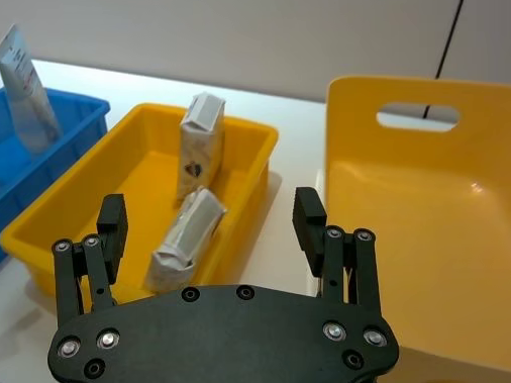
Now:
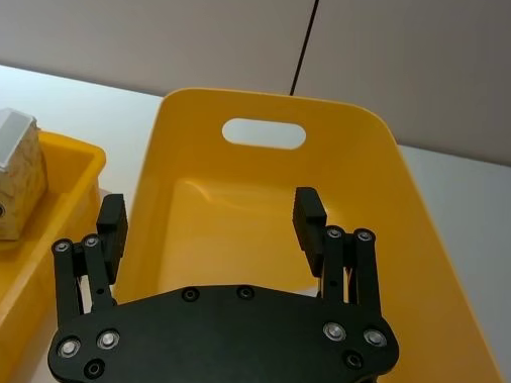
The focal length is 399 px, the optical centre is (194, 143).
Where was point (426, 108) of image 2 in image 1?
out of view
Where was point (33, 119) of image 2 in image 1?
[224, 101]
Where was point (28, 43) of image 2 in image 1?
[188, 60]
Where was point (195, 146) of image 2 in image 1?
[350, 130]
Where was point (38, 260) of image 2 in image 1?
[242, 200]
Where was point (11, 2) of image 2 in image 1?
[179, 25]
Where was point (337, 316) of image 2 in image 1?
on the gripper
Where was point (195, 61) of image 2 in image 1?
[337, 65]
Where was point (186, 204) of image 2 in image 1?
[341, 182]
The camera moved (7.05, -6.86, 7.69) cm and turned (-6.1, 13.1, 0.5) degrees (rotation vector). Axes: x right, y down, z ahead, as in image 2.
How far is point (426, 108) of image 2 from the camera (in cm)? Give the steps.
Same point in image 1: out of view, so can't triangulate
Depth by eye ≈ 46.0 cm
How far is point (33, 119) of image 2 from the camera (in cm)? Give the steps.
Same point in image 1: (224, 101)
Lens distortion: small
Corrected for the turn = (224, 101) rotated by (6.1, -13.1, -0.5) degrees = (131, 57)
Disparity in x = 131 - 33 = 98 px
Pixels from centre = 131 - 194 = -63 px
Depth = (focal length * move right - pixels from centre * move ahead) / disparity = (399 * 7.05 - (-63) * 7.69) / 98 = (2812.95 - (-484.47)) / 98 = 3297.42 / 98 = 33.6 cm
